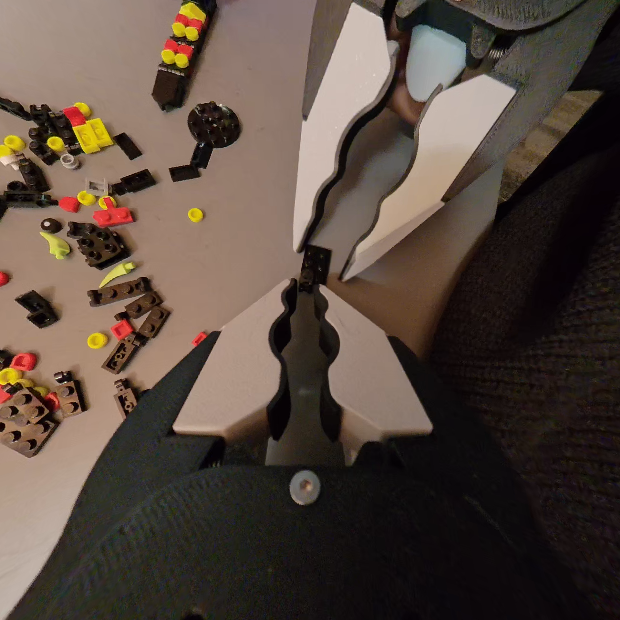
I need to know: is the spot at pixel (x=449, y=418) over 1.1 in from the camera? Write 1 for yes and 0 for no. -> 1
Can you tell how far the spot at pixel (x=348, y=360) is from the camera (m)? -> Estimated at 0.084 m.
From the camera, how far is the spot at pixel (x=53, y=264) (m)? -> Roughly 0.138 m.
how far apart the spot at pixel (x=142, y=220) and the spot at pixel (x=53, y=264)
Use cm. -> Around 5.0 cm, point to point.
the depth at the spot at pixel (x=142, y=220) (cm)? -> It's roughly 15.0 cm from the lens.
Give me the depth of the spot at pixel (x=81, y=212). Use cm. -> It's 14.6 cm away.
